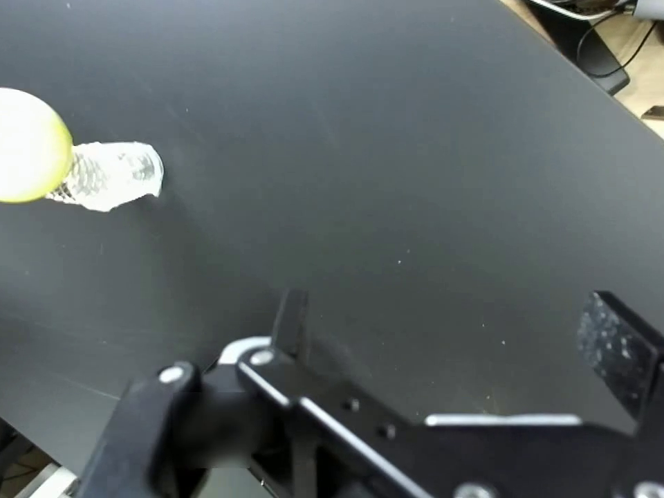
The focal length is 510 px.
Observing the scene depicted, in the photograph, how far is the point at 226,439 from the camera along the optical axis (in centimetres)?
11.5

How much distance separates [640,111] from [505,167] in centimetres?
78.8

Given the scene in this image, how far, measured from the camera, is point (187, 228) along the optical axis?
504 mm

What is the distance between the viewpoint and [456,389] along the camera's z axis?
1.591 ft

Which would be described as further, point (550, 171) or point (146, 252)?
point (146, 252)

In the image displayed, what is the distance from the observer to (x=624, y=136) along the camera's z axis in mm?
387

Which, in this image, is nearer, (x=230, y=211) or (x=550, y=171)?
(x=550, y=171)

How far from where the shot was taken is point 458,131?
41.6cm

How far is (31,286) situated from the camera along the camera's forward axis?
0.571 m

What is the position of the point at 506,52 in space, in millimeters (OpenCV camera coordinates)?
(136, -153, 390)

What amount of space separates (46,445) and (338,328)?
0.418 metres

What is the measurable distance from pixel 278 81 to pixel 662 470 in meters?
0.420

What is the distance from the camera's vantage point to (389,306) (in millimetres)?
477

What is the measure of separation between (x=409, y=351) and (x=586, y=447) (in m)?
0.405

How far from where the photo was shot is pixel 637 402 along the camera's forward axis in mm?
127

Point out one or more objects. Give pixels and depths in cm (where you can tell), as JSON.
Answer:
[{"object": "clear glass jar", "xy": [115, 174]}, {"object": "yellow ball", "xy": [4, 146], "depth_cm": 32.7}]

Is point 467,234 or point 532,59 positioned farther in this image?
point 467,234

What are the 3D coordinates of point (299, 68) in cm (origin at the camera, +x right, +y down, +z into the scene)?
(-2.7, -15.3, 43.3)
